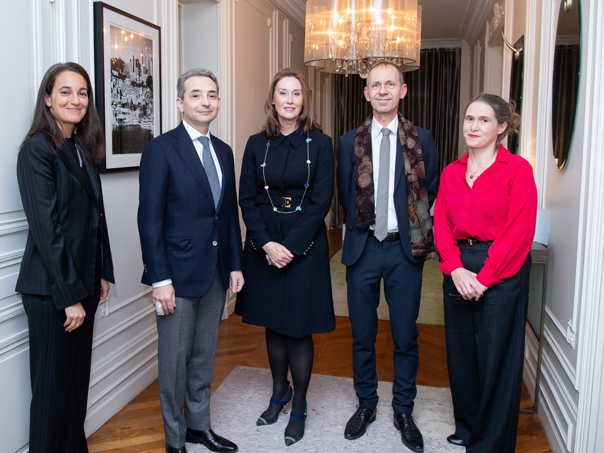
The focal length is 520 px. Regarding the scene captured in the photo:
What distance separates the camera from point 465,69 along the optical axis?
28.3 feet

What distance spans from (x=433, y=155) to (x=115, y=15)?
1.64m

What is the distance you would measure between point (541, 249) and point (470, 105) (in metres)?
0.88

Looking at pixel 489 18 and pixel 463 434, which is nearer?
pixel 463 434

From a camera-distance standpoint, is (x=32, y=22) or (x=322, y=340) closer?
(x=32, y=22)

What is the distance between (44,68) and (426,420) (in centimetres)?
232

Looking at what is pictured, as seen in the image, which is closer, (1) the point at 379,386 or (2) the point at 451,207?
(2) the point at 451,207

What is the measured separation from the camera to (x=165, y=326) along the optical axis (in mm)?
2082

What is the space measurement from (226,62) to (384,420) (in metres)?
2.85

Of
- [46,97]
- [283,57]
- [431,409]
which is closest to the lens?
[46,97]

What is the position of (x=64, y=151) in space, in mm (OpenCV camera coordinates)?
(-849, -267, 1834)

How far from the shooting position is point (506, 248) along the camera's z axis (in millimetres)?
2011

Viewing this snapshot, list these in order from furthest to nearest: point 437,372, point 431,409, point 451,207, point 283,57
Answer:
point 283,57
point 437,372
point 431,409
point 451,207

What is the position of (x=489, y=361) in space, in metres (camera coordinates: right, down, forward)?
(0.77, 0.56, 2.14)

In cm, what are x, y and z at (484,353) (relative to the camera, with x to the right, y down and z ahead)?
(76, 53, 217)

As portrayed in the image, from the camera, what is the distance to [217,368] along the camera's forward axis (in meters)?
3.14

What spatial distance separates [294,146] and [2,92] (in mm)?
1134

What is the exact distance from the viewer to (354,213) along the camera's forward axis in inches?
92.1

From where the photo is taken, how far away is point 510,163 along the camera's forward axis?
6.78ft

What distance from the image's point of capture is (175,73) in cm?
307

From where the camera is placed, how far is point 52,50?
2075mm

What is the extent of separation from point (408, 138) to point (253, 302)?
3.34 ft

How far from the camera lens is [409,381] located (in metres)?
2.38
